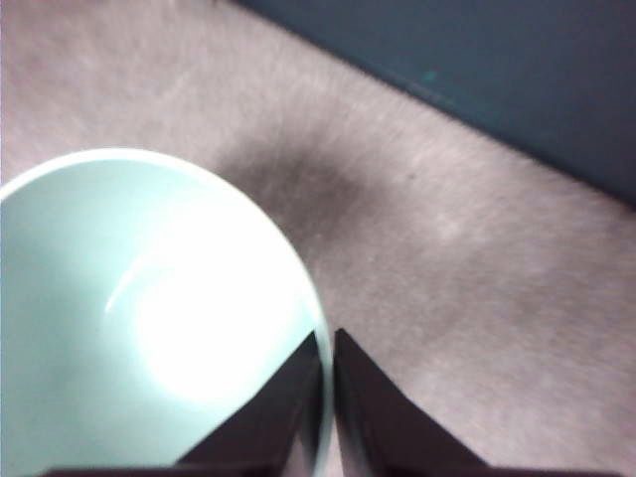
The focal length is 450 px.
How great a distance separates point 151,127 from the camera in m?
0.20

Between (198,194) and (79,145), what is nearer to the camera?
(198,194)

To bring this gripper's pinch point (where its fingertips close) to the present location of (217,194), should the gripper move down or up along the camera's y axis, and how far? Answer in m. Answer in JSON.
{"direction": "up", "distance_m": 0.042}

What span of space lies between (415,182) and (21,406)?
0.16 metres

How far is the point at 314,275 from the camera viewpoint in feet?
0.59

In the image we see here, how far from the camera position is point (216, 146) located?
19.3cm

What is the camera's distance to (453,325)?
17.1 centimetres

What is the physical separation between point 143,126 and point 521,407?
192 millimetres

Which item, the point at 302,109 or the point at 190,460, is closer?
the point at 190,460

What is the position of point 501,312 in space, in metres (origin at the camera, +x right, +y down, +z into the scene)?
(0.066, 0.028, 0.169)

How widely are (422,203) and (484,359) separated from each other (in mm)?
63

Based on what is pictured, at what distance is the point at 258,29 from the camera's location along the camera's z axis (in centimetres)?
19.6

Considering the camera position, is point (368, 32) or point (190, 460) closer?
point (190, 460)

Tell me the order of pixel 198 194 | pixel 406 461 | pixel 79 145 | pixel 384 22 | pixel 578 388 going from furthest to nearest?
pixel 79 145 → pixel 384 22 → pixel 578 388 → pixel 198 194 → pixel 406 461

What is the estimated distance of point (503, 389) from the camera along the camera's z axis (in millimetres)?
166

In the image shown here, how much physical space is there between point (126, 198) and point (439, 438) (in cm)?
11.2

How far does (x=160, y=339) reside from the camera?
0.17m

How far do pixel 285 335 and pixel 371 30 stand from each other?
0.13m

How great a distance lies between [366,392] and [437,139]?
0.12m

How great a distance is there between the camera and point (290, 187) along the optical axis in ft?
0.61

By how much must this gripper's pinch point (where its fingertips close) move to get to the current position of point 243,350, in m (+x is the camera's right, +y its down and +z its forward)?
(-0.030, 0.011, 0.037)

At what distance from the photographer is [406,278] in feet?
0.58

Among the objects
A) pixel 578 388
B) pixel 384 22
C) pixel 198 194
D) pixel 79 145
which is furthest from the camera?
pixel 79 145

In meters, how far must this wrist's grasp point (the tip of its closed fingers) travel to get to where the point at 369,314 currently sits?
0.06

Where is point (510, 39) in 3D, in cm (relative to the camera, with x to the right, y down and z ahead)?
(7.1, -7.7, 17.4)

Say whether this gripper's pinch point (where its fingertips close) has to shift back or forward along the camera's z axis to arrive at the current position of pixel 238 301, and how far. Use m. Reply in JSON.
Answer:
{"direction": "forward", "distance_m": 0.037}

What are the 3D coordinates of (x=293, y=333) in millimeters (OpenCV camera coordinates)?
(-11, 32, 149)
